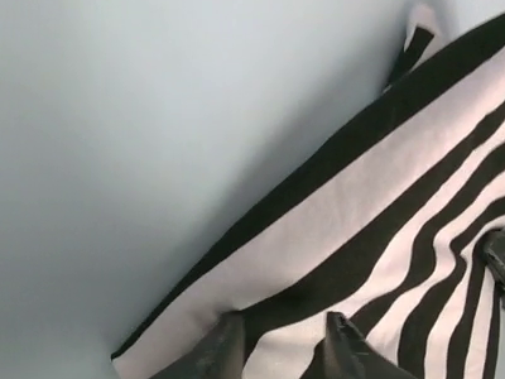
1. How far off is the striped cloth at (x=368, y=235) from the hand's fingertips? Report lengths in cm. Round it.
Distance is 5 cm.
